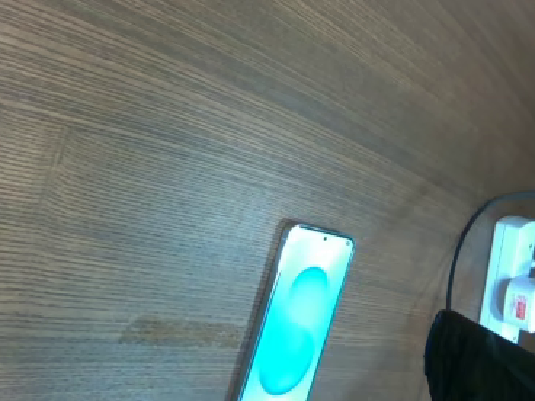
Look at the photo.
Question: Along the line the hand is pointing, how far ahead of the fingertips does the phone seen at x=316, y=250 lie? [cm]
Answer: around 19.5 cm

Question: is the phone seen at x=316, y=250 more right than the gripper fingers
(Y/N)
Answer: Y

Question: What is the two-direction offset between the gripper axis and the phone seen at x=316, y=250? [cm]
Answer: 7.6 cm to the right and 12.1 cm down

